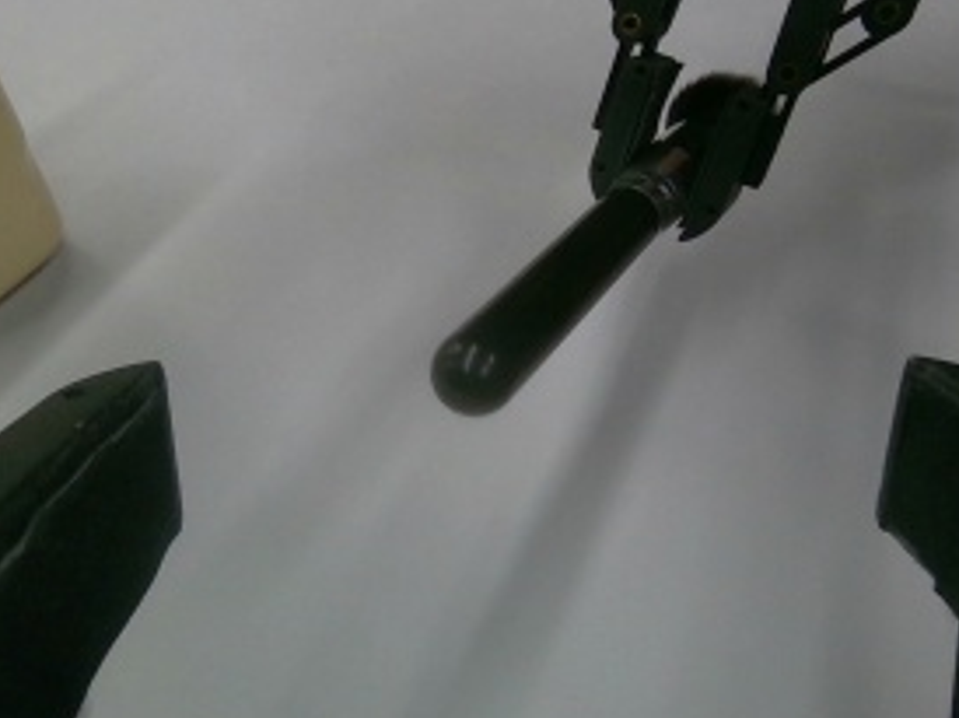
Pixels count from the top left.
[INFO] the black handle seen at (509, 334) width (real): 14 millimetres.
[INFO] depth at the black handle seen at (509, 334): 141 millimetres.
